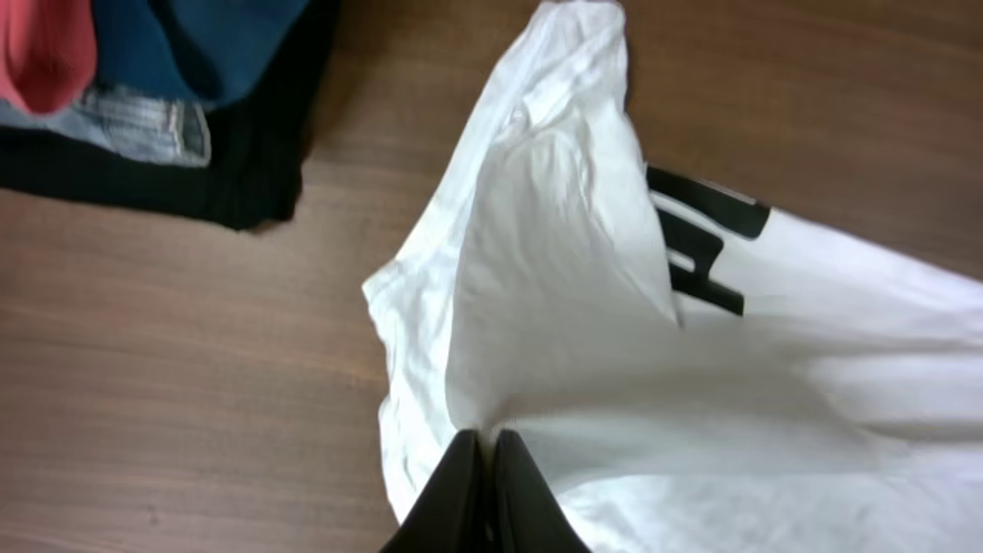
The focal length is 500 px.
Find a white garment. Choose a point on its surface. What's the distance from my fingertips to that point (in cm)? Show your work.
Where the fingertips would meet: at (487, 454), depth ≈ 9.5 cm
White garment: at (765, 430), depth ≈ 31.0 cm
Forward = object depth - fingertip depth = 31.0 - 9.5 = 21.5 cm
Right of the fingertips ≈ 17.2 cm
Down from the fingertips ≈ 6.2 cm
Total distance = sqrt(forward^2 + right^2 + down^2) = sqrt(21.5^2 + 17.2^2 + 6.2^2) = 28.2 cm
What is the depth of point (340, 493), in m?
0.31
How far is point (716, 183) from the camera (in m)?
0.32
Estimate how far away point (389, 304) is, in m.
0.30
